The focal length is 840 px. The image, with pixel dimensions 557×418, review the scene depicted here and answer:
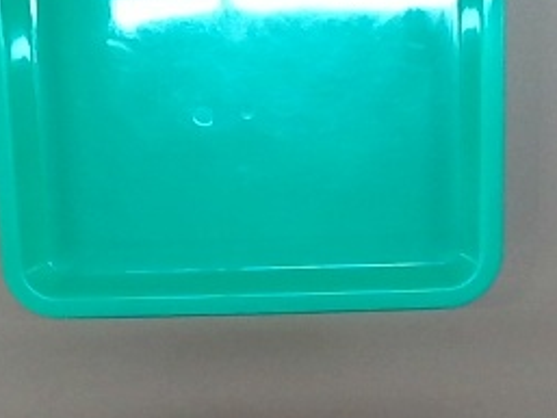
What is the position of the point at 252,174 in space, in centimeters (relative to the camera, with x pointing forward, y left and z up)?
(57.5, 1.8, 2.3)

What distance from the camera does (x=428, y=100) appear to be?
56.9 cm

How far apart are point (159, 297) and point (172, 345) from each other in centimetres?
5.1

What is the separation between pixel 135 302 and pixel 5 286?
102mm

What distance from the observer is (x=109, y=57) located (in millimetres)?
569

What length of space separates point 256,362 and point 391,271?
0.374 ft

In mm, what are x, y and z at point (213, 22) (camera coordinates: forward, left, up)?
(566, 43, 123)

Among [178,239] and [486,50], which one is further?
[178,239]

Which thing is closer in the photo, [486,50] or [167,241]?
[486,50]

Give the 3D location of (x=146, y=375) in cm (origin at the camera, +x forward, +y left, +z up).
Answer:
(59.1, 9.4, -11.9)

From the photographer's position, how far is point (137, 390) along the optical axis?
1.942 ft

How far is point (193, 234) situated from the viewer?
1.903ft

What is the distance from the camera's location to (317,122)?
571 millimetres

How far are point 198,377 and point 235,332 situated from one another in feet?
0.14

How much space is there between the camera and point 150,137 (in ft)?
1.88

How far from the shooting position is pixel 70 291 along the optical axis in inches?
22.13

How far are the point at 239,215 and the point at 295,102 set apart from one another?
3.36 inches

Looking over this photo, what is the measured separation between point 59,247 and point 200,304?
10.9 cm

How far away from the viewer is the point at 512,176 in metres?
0.57

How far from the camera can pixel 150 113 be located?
57.2 centimetres
